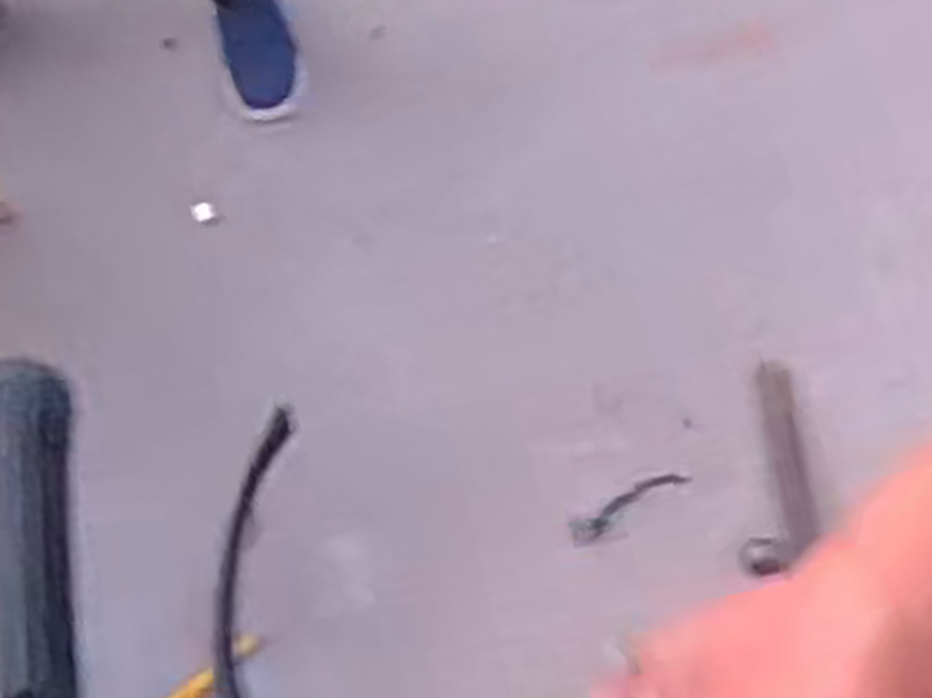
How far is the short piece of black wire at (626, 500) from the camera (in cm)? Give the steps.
Opposite edges: (573, 540), (683, 473)
True size ~ 12.8 cm
Apparent size = sqrt((683 - 573)**2 + (540 - 473)**2) = 129 px
Focal length ~ 1410 px
Depth = focal length * true size / apparent size = 1410 * 12.8 / 129 = 139.9 cm
